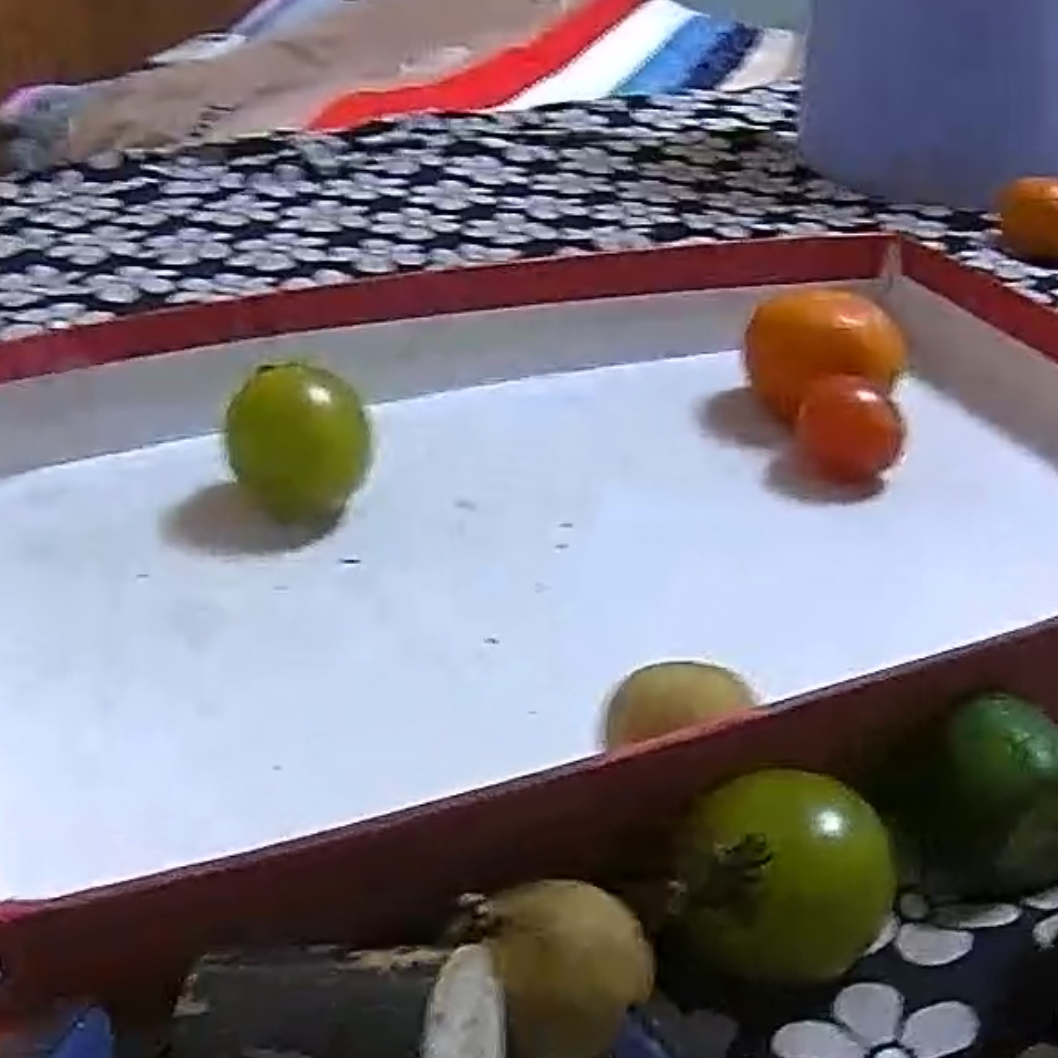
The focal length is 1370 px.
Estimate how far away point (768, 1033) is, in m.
0.185
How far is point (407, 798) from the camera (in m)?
0.235
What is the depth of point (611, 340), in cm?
37.8
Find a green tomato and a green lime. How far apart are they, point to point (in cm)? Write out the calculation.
Green tomato: pixel (787, 856), depth: about 18.5 cm
Green lime: pixel (998, 798), depth: about 20.5 cm
Offset in the image plane: about 4.4 cm
Depth offset = 20.5 - 18.5 = 2.0 cm
Straight-line distance = sqrt(offset in the image plane^2 + depth offset^2) = sqrt(4.4^2 + 2.0^2) = 4.8 cm
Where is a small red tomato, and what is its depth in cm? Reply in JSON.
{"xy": [847, 427], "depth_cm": 31.3}
